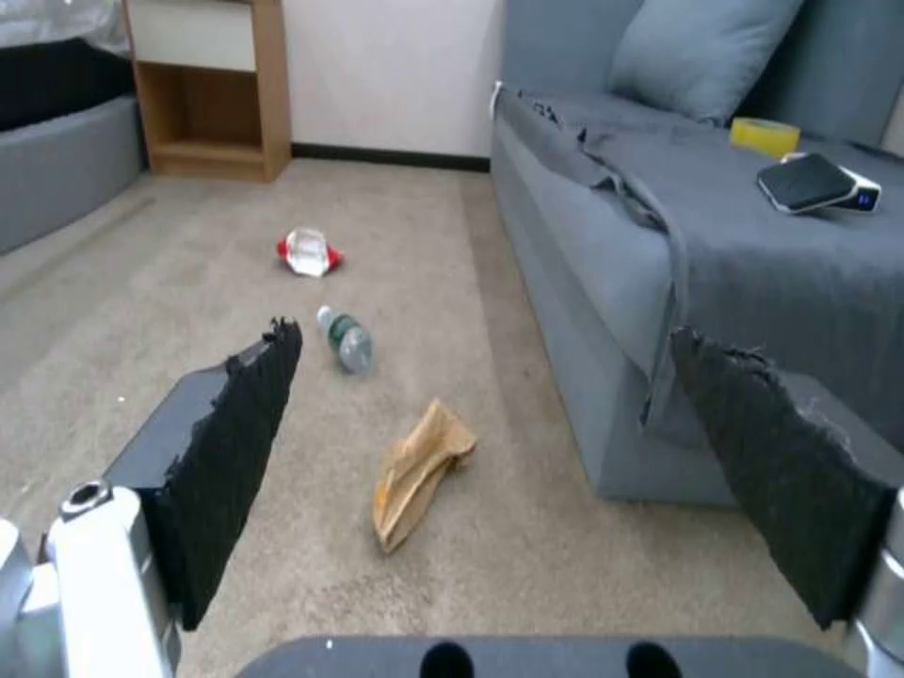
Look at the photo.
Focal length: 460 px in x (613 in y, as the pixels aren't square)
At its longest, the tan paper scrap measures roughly 18.0 centimetres.
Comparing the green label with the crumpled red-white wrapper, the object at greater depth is the crumpled red-white wrapper.
